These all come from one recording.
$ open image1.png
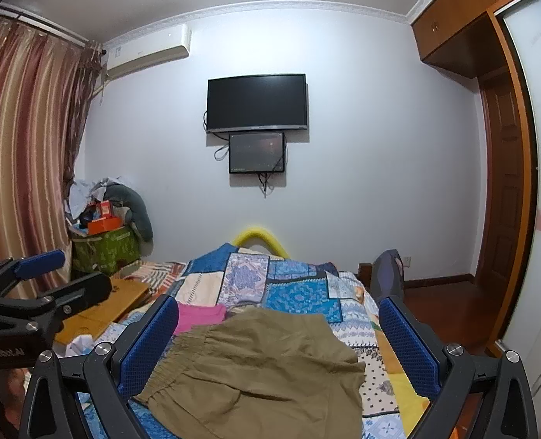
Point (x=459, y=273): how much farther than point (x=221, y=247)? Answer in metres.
The offset in depth of point (x=459, y=273) relative to point (x=221, y=247) is 0.65 m.
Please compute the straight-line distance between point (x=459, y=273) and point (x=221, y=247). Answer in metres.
The 3D distance between point (x=459, y=273) and point (x=221, y=247) comes to 2.18 m.
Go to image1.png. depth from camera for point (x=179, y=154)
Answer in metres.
Measured from the camera, point (x=179, y=154) is 1.72 m away.
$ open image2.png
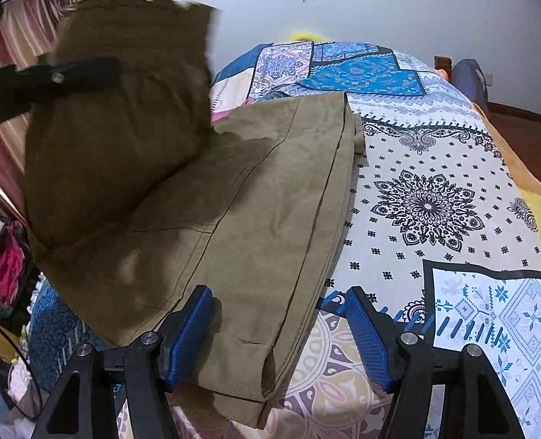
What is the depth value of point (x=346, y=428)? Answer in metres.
Point (x=346, y=428) appears at a camera distance of 0.07 m.
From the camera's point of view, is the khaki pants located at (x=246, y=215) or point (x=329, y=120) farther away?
Given point (x=329, y=120) and the khaki pants located at (x=246, y=215), the farther one from the lens is point (x=329, y=120).
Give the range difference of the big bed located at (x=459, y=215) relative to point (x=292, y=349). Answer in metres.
Along the optical axis, the big bed located at (x=459, y=215) lies beyond point (x=292, y=349) by 0.06 m.
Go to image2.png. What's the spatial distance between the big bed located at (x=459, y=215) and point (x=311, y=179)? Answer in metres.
Going straight from the big bed located at (x=459, y=215) to point (x=311, y=179) covers 0.13 m.
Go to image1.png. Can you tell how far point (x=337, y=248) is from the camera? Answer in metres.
Point (x=337, y=248) is at a depth of 1.76 m.
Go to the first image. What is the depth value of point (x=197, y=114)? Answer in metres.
Point (x=197, y=114) has a depth from the camera of 1.66 m.
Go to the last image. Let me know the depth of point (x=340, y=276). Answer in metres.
Seen from the camera, point (x=340, y=276) lies at a depth of 0.13 m.
